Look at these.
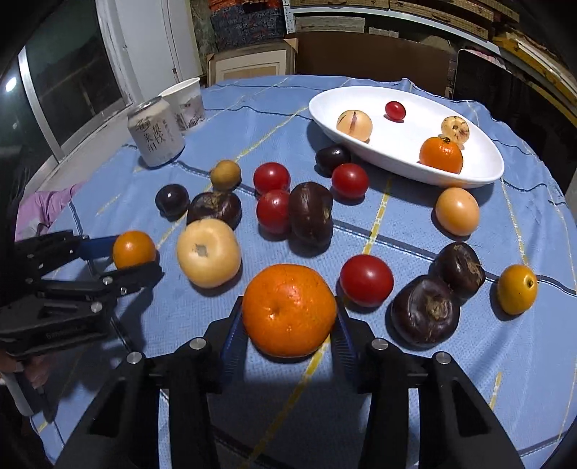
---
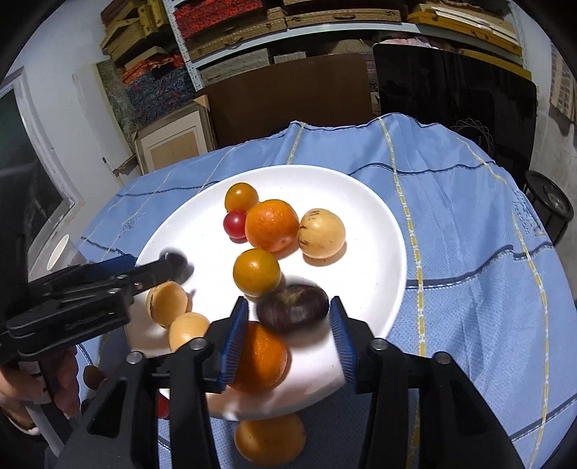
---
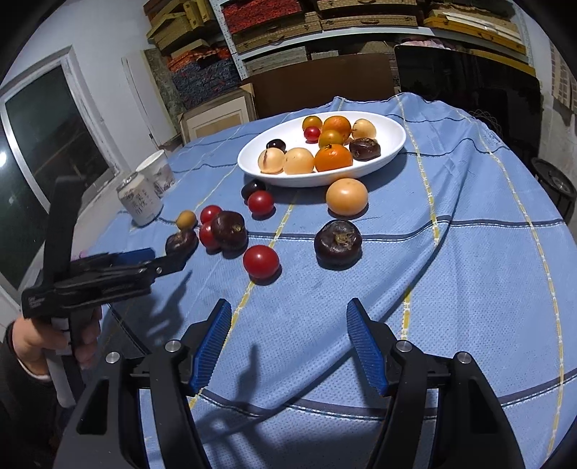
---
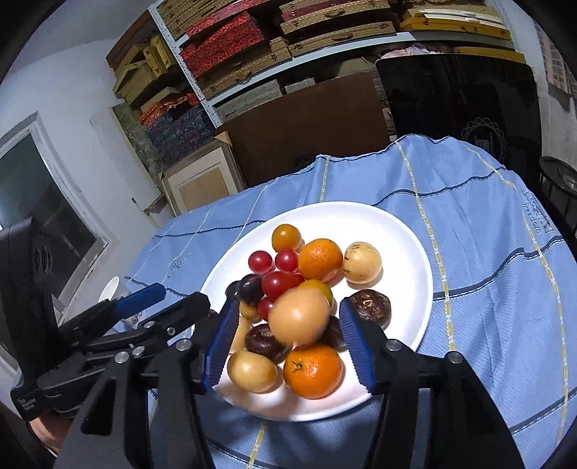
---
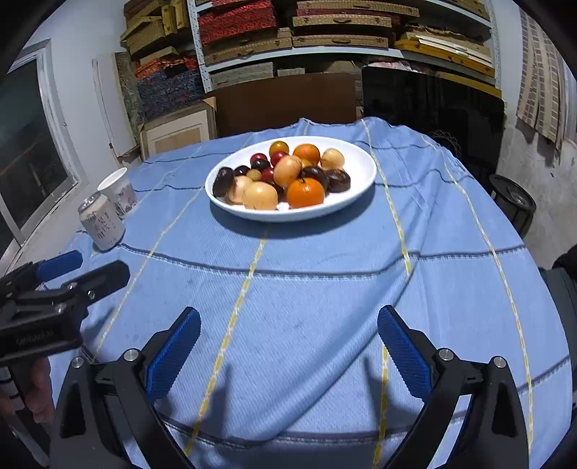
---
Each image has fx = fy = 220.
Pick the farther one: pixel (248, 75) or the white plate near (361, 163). pixel (248, 75)
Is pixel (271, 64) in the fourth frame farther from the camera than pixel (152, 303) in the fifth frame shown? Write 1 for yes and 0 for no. 1
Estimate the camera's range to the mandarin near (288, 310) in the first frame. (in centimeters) 9.1 centimeters
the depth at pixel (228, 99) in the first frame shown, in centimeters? 39.1 centimeters
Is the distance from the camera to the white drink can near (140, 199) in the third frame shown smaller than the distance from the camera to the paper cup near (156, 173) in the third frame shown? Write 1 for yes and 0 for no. 1
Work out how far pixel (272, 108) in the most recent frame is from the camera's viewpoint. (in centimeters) 110.7 centimeters
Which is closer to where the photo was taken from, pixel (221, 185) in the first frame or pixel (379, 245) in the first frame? pixel (379, 245) in the first frame
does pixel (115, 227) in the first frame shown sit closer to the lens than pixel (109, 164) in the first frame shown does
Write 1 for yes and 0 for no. 1
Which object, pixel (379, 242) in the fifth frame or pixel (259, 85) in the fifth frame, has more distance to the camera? pixel (259, 85) in the fifth frame
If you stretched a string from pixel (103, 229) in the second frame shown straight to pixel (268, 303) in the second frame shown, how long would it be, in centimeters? 48.8 centimeters
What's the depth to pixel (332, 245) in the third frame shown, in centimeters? 17.3 centimeters
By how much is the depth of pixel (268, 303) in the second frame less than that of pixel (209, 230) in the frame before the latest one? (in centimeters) 33.5 centimeters
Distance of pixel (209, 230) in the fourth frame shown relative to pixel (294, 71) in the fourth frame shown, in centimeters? 99.7 centimeters
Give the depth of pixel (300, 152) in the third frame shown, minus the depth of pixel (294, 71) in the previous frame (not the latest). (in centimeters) -64.4 centimeters
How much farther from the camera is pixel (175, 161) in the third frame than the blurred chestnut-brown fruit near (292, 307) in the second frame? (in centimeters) 44.2 centimeters
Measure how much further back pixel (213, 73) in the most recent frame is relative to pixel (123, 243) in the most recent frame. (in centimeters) 71.3 centimeters
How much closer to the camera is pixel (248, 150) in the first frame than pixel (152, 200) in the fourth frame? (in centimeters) 112.3 centimeters
